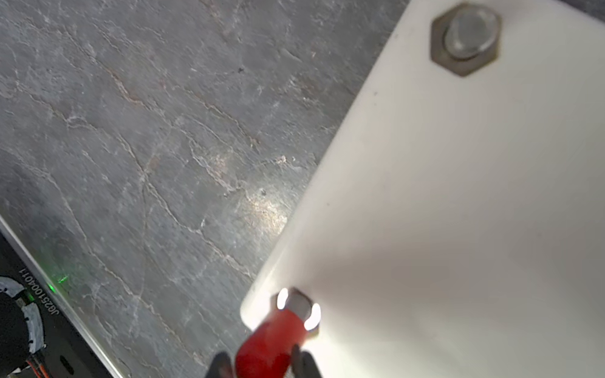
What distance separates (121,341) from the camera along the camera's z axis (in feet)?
0.95

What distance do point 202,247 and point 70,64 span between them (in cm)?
14.5

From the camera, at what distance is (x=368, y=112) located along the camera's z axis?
10.2cm

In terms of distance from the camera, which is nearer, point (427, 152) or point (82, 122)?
point (427, 152)

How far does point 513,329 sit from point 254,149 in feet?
0.51

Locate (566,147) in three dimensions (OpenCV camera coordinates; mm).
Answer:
(55, -9, 93)

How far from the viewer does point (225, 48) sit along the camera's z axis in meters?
0.22

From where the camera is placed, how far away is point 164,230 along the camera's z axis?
0.26m

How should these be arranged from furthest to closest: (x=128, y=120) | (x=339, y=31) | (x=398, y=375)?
1. (x=128, y=120)
2. (x=339, y=31)
3. (x=398, y=375)

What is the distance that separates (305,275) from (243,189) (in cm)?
12.9

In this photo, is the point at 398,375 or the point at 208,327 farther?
the point at 208,327

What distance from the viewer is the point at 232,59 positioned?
22.2cm

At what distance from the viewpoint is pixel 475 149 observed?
3.84 inches

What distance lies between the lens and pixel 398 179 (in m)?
0.10

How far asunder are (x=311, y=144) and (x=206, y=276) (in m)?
0.10

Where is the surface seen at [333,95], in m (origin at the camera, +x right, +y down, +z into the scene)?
(0.015, -0.046, 0.212)

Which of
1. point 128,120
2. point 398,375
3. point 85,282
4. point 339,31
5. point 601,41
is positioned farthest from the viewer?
point 85,282

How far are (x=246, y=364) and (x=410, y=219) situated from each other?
0.05 meters

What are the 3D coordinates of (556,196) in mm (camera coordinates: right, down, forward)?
(54, 1, 95)

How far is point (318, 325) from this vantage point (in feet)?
0.39

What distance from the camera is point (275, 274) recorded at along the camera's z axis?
11.8cm

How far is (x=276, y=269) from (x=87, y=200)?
21.1 centimetres

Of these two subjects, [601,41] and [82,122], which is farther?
[82,122]
